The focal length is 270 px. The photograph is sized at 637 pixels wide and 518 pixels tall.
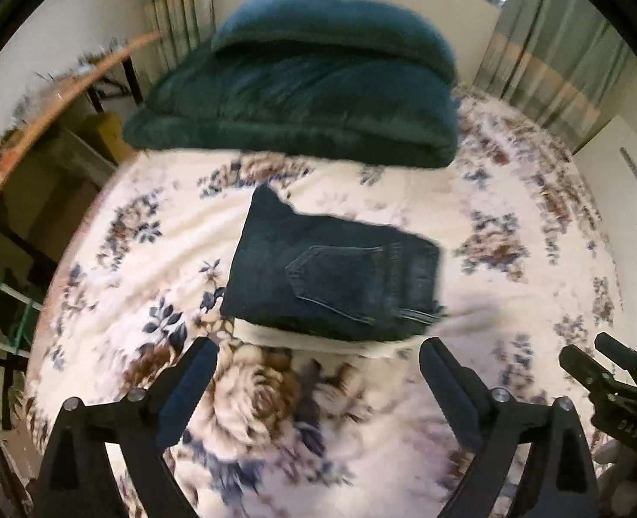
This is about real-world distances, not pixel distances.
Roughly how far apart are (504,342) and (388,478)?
10.85 inches

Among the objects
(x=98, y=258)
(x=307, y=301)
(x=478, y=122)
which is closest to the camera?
(x=307, y=301)

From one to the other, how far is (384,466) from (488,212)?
501 millimetres

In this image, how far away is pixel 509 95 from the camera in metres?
0.793

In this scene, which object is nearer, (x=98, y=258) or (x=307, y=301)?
(x=307, y=301)

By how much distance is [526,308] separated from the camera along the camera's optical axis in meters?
0.364

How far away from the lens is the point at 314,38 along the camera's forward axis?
43.1 centimetres

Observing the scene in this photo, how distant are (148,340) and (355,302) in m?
0.292

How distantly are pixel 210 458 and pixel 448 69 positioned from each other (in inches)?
33.13

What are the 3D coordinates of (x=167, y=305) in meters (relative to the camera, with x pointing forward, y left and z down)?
(0.334, 0.220, 0.067)

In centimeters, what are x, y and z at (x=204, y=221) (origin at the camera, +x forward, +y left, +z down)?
(41.2, 19.2, -6.4)

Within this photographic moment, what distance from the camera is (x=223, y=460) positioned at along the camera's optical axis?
24.0 cm

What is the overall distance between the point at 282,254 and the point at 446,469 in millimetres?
364

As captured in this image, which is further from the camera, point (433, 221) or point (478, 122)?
point (478, 122)

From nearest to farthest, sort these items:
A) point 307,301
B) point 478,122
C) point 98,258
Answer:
point 307,301, point 98,258, point 478,122

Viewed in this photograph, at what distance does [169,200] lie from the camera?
43.3cm

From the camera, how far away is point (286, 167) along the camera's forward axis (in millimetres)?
480

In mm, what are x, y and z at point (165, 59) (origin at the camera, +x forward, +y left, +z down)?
(1288, 1146, -1492)

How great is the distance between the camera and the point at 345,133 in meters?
0.456

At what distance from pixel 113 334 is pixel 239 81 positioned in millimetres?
523

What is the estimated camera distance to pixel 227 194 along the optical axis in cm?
44.2

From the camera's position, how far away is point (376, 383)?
0.304 metres
